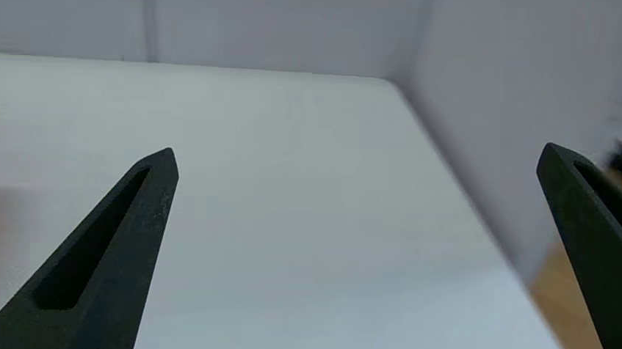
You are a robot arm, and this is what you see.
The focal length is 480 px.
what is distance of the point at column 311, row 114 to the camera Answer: It's 72.8 centimetres away.
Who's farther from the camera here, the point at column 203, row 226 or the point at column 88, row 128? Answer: the point at column 88, row 128
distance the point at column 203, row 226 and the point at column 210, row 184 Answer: Close to 7.3 centimetres.
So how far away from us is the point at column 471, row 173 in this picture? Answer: Roughly 62.5 centimetres from the viewpoint.
